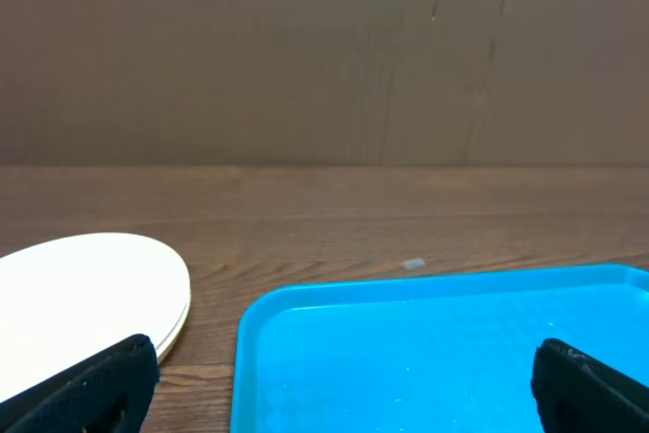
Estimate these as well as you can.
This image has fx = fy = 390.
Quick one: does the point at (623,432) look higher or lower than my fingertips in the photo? lower
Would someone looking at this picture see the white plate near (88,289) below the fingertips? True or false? false
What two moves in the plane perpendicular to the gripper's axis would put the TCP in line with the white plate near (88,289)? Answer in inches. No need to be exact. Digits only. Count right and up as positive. -9, -5
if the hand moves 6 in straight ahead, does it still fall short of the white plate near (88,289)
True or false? true
